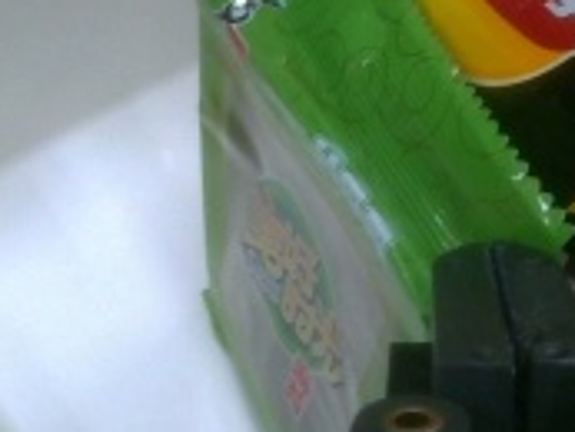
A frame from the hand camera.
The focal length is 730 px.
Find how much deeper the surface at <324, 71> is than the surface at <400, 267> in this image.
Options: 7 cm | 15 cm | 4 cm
4 cm
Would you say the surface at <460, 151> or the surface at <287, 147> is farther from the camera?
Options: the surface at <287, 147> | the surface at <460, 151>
the surface at <287, 147>
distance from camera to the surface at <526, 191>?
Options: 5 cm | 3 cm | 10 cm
10 cm
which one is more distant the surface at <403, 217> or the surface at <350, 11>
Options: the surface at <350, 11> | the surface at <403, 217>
the surface at <350, 11>
